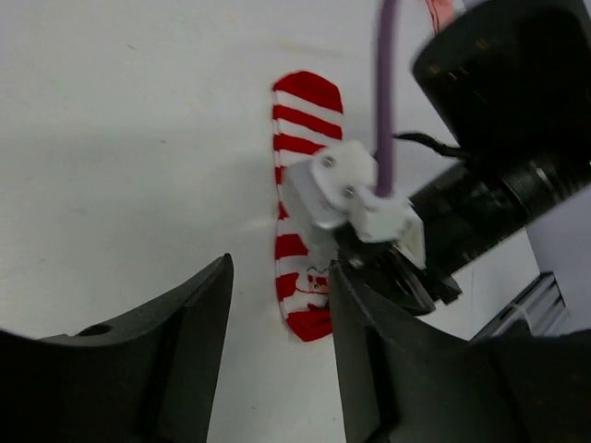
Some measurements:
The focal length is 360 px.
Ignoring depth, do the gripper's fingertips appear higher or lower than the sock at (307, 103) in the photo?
lower
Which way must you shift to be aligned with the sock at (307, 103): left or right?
right
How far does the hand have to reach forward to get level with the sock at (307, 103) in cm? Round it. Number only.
25
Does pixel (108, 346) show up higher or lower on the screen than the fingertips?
lower
